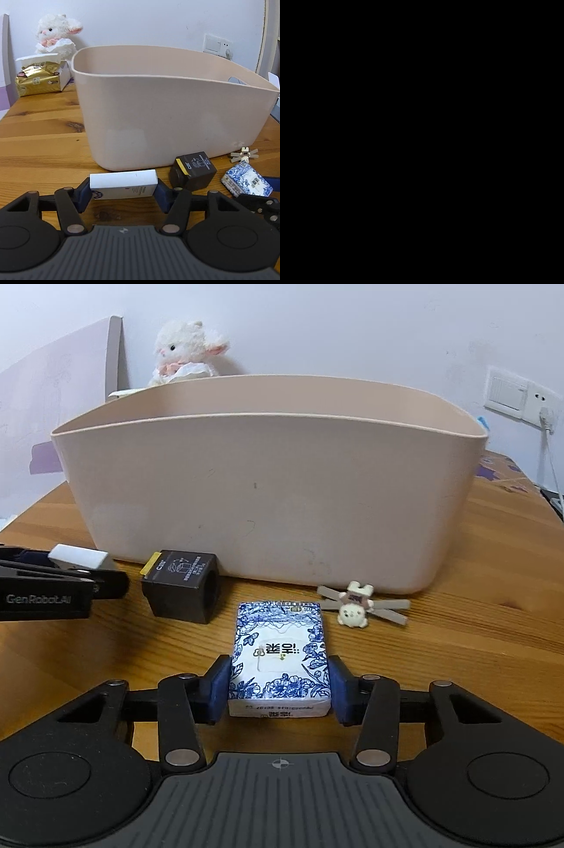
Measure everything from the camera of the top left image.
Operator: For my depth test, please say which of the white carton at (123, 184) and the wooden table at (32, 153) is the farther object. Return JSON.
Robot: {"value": "wooden table"}
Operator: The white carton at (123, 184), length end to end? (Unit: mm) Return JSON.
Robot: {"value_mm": 53}
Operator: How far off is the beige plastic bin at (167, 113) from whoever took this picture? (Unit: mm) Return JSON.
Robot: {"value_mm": 132}
